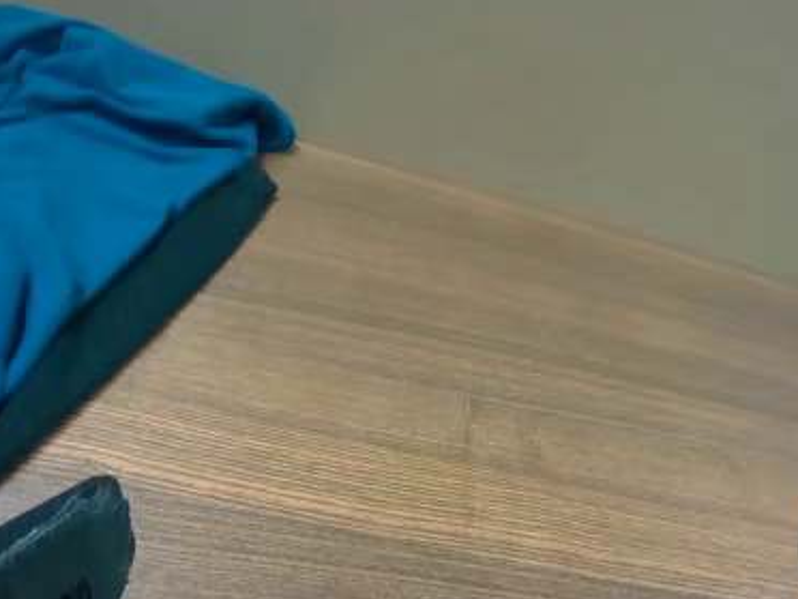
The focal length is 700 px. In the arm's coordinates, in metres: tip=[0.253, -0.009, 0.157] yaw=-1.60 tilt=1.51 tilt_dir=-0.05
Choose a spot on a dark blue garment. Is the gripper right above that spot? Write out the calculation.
Dark blue garment: at (3, 149)
Going straight down, the gripper lands: below the image
Offset right in the image ~ -0.242 m
Offset up in the image ~ 0.322 m
Image right, in the arm's axes = (cos(yaw), sin(yaw)) = (cos(-1.60), sin(-1.60)) = (-0.029, -1.000)
Image up, in the arm's axes = (-sin(yaw), cos(yaw)) = (1.000, -0.029)
Move = offset right * image right + offset up * image up = -0.242 * (-0.029, -1.000) + 0.322 * (1.000, -0.029) = (0.329, 0.233) m
Target = tip + move = (0.253, -0.009) + (0.329, 0.233) = (0.582, 0.224) m
Length of the move = sqrt(0.329**2 + 0.233**2) = 0.403 m
Lined up (within 0.02 m)? 0.403 >= 0.02, so no
